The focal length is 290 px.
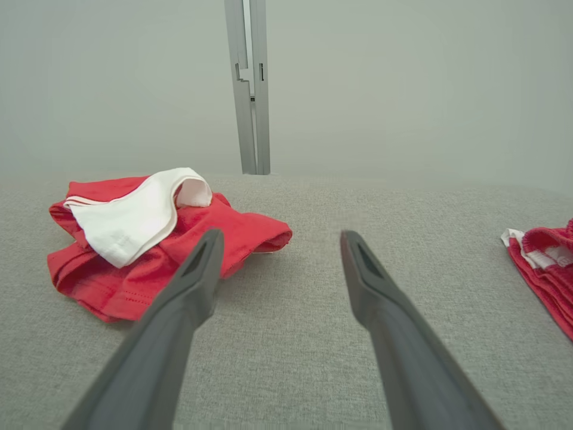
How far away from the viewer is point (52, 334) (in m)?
0.211

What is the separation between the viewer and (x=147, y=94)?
2.254 feet

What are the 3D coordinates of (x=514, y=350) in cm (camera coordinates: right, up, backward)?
(15.9, -9.4, -20.8)

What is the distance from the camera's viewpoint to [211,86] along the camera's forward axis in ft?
2.205

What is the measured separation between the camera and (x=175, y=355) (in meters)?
0.067

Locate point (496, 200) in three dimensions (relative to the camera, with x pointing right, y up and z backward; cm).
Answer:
(27.7, 1.9, -39.6)

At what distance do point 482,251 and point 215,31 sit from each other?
0.633 meters

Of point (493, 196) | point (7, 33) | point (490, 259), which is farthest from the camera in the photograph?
point (7, 33)

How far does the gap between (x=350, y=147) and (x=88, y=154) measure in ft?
2.315

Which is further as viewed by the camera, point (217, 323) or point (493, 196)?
point (493, 196)

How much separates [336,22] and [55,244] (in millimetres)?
623

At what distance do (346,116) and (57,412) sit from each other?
2.267 feet

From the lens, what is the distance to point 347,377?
191 mm

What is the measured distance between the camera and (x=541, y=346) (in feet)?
0.689

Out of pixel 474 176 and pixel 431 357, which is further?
pixel 474 176

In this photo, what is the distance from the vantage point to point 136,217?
230 mm

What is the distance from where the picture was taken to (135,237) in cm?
21.7

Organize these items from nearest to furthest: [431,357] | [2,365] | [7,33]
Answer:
[431,357], [2,365], [7,33]

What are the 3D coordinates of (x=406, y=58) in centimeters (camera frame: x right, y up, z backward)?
(25.2, 32.9, -62.1)

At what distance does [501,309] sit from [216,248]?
9.69 inches

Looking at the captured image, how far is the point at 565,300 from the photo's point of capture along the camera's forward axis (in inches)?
9.25

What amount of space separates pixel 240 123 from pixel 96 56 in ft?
1.191

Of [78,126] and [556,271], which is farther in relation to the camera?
[78,126]
